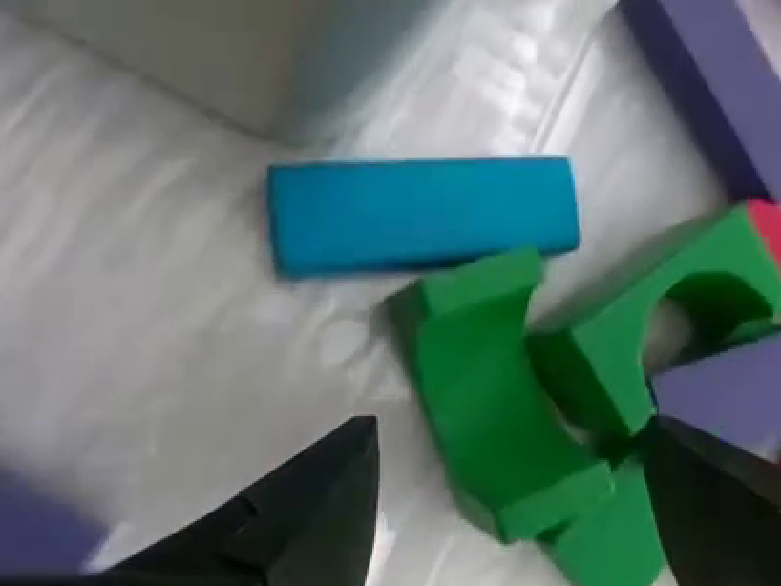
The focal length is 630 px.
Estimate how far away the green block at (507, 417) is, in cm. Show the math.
True span ≈ 6.1 cm
Opposite edges: (460, 270), (545, 532)
Span in pixels = √((545 − 460)² + (532 − 270)²) = 275 px
Depth = focal length × true span / span in pixels = 630 × 6.1 / 275 = 14.0 cm
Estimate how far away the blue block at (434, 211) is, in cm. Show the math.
True span ≈ 7.5 cm
Opposite edges: (272, 223), (575, 201)
Span in pixels = √((575 − 272)² + (223 − 201)²) = 304 px
Depth = focal length × true span / span in pixels = 630 × 7.5 / 304 = 15.5 cm
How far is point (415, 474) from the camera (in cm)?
15.9
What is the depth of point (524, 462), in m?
0.147
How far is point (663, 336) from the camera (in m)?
0.179
